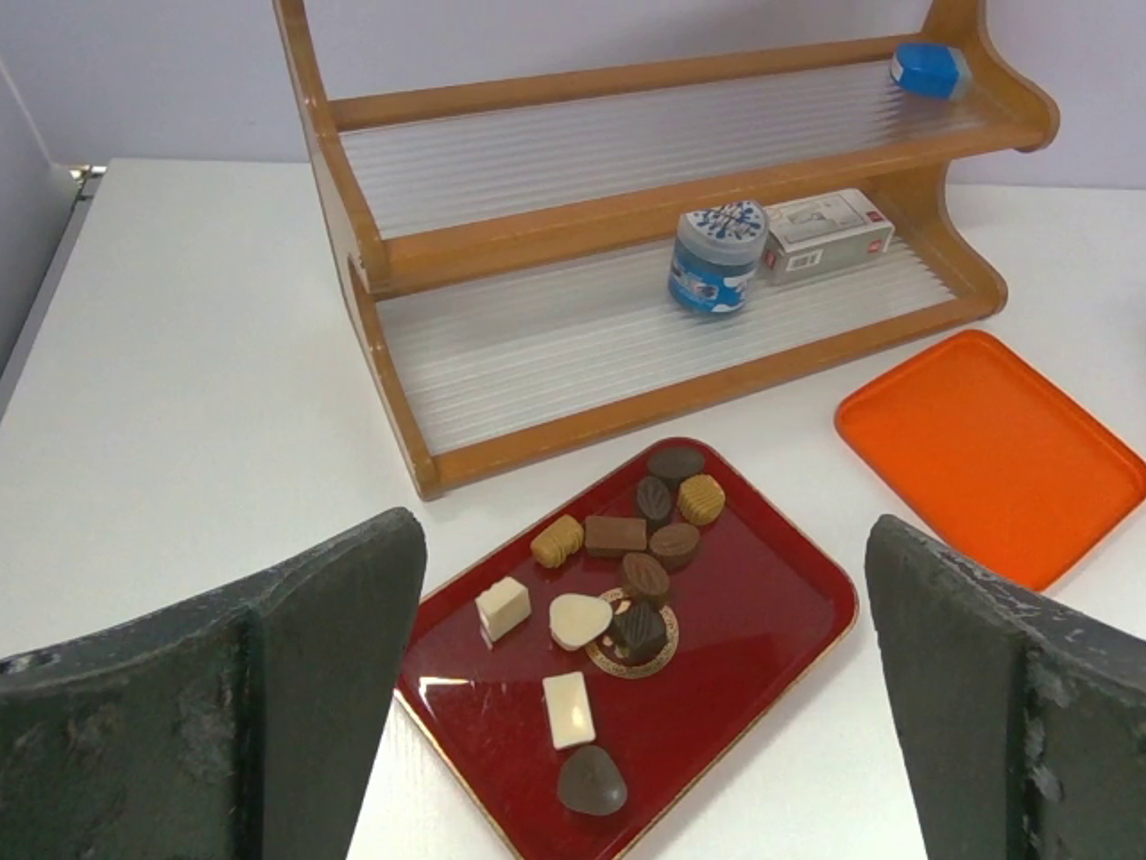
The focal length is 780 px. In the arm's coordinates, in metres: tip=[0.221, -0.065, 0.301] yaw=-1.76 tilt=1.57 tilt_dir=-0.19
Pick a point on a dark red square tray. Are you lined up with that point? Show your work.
Dark red square tray: at (776, 627)
Where the gripper would land if it went straight down: (560, 841)
Offset right in the picture ≈ 0.115 m
Offset up in the picture ≈ 0.118 m
Picture right, in the arm's axes = (cos(yaw), sin(yaw)) = (cos(-1.76), sin(-1.76)) = (-0.188, -0.982)
Picture up, in the arm's axes = (-sin(yaw), cos(yaw)) = (0.982, -0.188)
Move = offset right × picture right + offset up × picture up = 0.115 × (-0.188, -0.982) + 0.118 × (0.982, -0.188) = (0.094, -0.135) m
New position = tip + move = (0.221, -0.065) + (0.094, -0.135) = (0.315, -0.200) m
Distance to move = √(0.094² + (-0.135)²) = 0.165 m
Lined up (within 0.02 m)? 0.165 ≥ 0.02, so no
